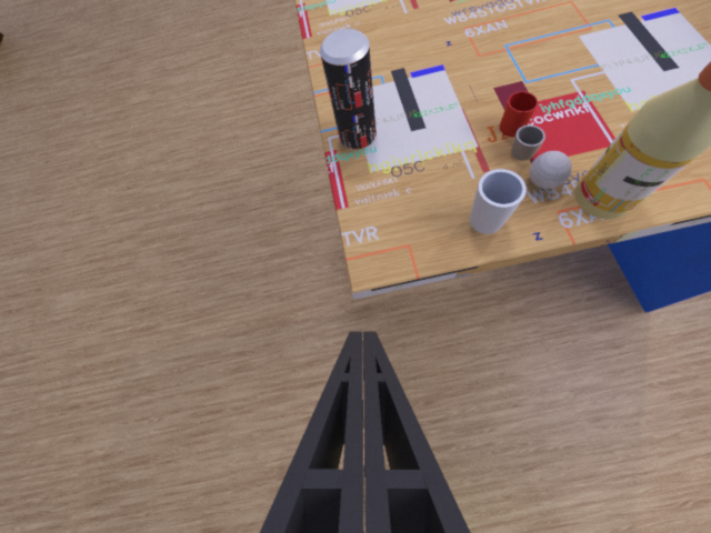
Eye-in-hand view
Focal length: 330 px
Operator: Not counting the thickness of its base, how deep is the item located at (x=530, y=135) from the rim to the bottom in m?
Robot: about 0.022m
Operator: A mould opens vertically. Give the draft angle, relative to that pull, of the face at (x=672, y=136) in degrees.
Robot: about 29 degrees
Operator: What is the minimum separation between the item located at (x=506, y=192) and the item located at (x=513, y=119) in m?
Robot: about 0.110m
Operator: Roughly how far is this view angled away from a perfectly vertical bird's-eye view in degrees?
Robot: about 23 degrees
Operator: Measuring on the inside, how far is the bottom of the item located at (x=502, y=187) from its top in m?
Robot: about 0.061m
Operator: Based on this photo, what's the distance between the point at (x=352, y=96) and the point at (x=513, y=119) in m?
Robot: about 0.205m
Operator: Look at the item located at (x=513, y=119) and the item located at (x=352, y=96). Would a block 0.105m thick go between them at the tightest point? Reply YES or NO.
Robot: YES
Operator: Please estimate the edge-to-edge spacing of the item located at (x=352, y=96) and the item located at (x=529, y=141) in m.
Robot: about 0.177m
